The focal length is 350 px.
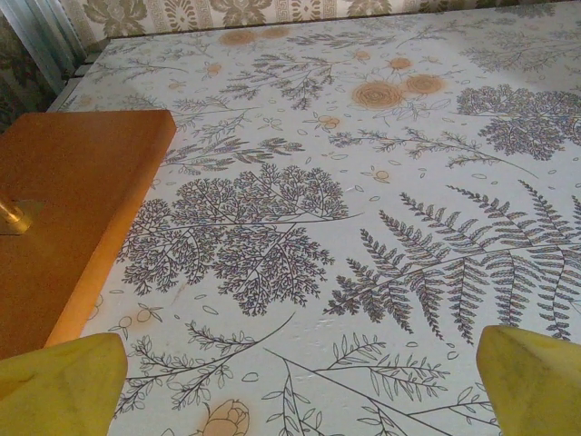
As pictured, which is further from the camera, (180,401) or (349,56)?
(349,56)

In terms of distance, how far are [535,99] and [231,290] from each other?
26.3 cm

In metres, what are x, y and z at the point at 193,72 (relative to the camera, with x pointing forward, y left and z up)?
(0.333, 0.095, 0.138)

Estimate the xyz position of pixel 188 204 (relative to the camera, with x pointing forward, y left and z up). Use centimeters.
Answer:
(22.1, 6.6, 0.9)

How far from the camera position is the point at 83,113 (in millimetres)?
266

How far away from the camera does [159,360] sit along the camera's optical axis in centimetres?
15.9

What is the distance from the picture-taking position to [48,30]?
0.389 metres

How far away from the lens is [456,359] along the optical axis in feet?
0.492

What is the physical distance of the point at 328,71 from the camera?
1.033 ft

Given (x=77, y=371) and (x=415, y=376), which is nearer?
(x=77, y=371)

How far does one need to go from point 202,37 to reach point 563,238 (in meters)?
0.374

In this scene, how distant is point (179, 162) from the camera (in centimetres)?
24.9

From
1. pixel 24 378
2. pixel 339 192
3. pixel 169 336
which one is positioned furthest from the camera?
pixel 339 192

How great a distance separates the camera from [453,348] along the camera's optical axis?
153 mm

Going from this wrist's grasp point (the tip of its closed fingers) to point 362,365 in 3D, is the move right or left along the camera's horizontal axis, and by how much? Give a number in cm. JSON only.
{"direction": "right", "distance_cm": 2.8}

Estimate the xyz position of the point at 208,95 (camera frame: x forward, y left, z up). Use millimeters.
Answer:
(304, 74, 106)

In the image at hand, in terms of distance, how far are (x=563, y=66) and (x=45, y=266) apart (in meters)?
0.396

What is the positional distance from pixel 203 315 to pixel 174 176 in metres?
0.108

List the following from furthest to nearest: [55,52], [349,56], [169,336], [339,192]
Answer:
[55,52]
[349,56]
[339,192]
[169,336]

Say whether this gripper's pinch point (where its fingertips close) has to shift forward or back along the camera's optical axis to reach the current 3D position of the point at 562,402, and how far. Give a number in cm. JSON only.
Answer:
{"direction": "back", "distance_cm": 2.8}

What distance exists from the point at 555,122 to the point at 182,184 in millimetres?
262

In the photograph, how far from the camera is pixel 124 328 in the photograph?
0.560 ft

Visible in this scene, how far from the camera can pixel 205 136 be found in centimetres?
26.6

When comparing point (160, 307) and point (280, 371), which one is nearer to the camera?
point (280, 371)

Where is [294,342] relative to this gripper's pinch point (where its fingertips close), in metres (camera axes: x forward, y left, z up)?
(0.066, 0.001, -0.022)

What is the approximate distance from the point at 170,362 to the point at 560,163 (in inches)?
9.92

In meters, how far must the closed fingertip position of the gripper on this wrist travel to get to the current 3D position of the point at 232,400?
0.072
